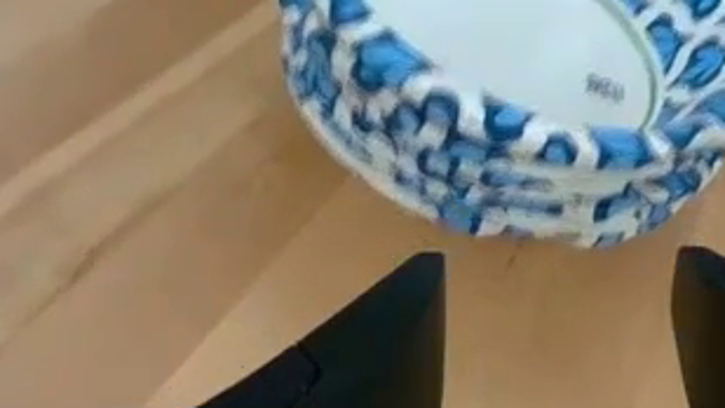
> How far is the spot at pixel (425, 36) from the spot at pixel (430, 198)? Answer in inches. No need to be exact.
3
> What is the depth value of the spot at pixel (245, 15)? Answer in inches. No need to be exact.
15
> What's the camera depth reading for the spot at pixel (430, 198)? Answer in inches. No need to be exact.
10
